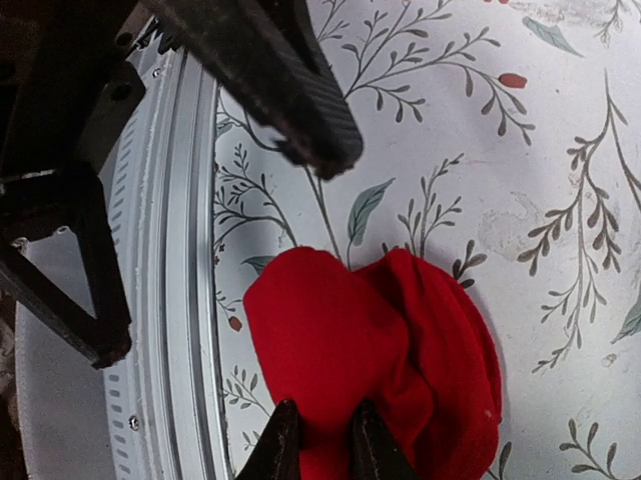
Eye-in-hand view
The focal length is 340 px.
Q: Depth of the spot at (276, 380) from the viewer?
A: 0.092 meters
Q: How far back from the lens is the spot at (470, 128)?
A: 0.114 meters
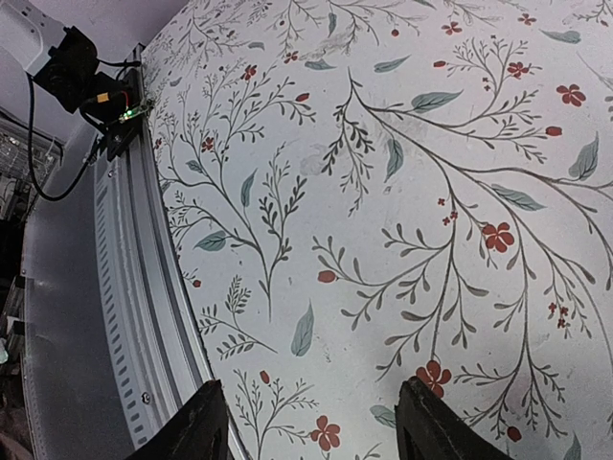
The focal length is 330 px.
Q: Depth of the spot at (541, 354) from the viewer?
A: 0.110 meters
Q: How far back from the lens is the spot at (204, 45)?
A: 0.347 meters
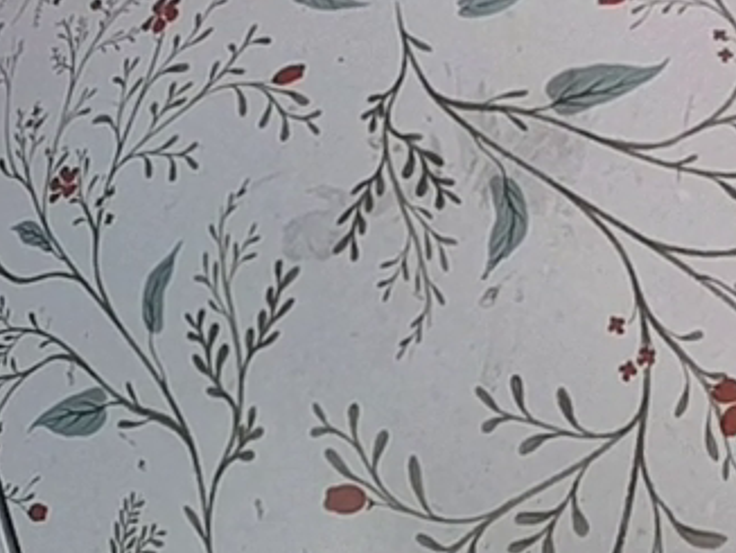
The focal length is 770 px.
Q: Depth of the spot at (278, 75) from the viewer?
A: 0.238 meters
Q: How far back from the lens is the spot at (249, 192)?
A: 0.222 meters
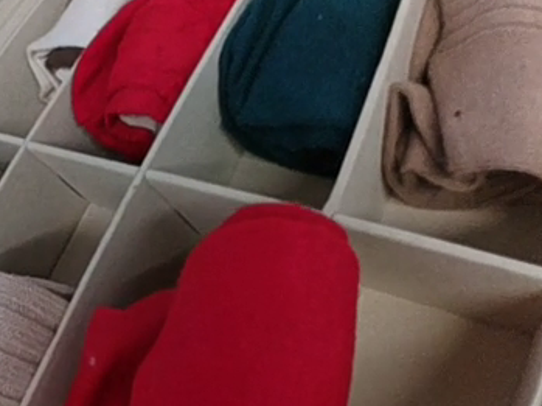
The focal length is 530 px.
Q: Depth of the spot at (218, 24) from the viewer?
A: 0.180 meters
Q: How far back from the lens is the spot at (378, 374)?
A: 0.148 meters
